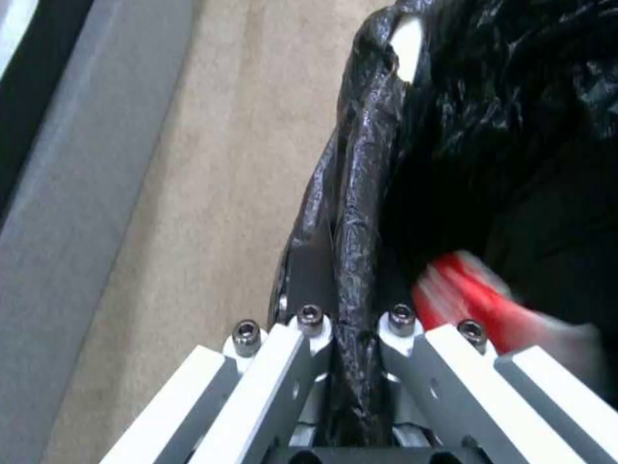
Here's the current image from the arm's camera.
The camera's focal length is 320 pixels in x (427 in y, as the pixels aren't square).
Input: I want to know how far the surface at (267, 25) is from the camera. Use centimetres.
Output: Relative to the camera, the surface at (267, 25) sits at a depth of 69.8 centimetres.
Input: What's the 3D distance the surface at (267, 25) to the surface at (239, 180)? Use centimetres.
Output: In the real scene, the surface at (267, 25) and the surface at (239, 180) are separated by 30.7 centimetres, point to point.
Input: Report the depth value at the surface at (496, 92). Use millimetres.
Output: The surface at (496, 92) has a depth from the camera of 166 millimetres.
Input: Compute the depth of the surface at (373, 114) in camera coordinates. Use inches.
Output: Measured from the camera, the surface at (373, 114) is 4.6 inches away.
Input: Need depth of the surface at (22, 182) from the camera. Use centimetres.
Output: From where the picture was taken, the surface at (22, 182) is about 35.5 centimetres away.
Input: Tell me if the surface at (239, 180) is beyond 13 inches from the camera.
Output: yes
